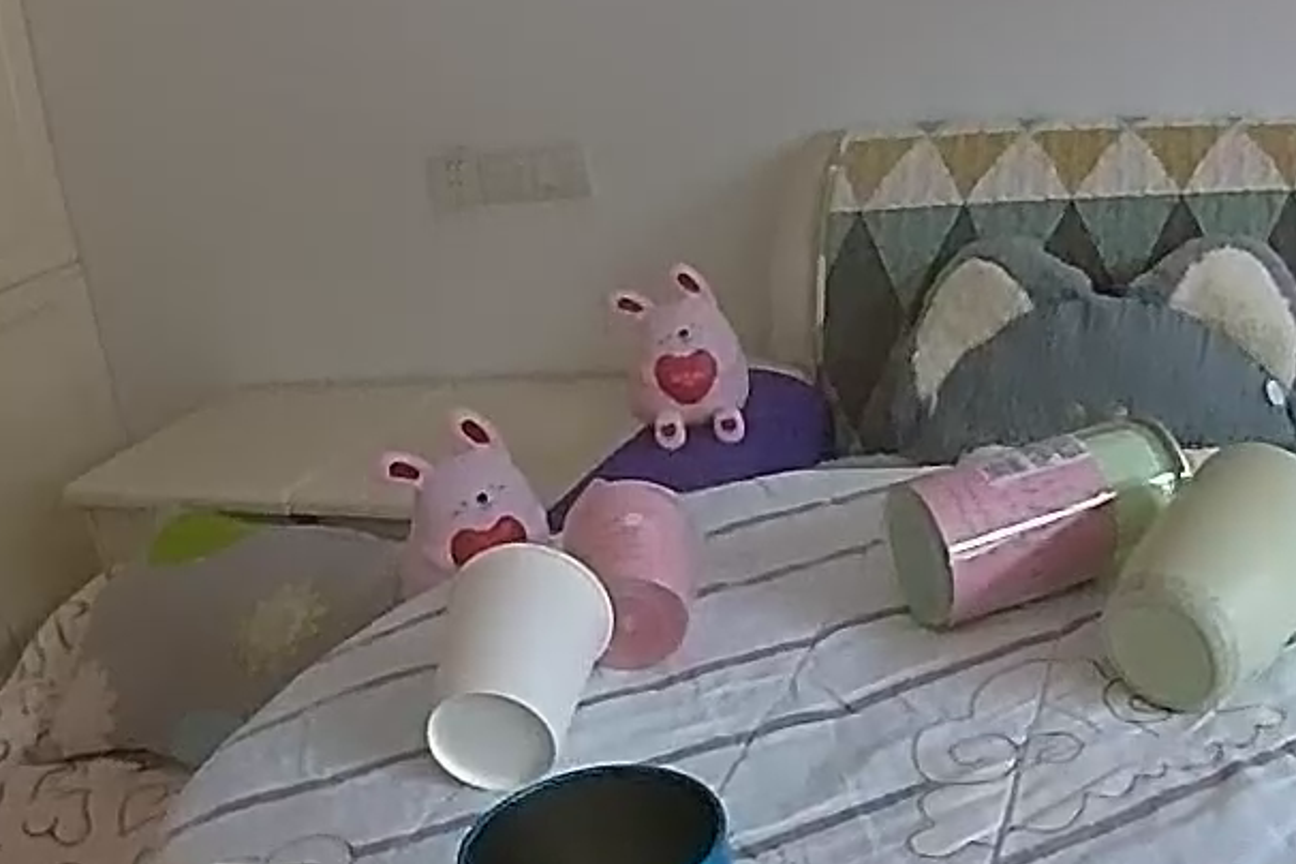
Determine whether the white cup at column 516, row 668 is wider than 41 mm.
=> yes
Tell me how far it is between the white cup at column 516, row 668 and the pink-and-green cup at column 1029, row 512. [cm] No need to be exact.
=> 23
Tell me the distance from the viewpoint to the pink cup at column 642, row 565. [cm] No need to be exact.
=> 58
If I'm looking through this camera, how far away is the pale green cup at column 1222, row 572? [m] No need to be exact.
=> 0.48
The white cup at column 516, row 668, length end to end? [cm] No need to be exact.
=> 11
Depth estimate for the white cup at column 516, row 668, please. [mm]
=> 508
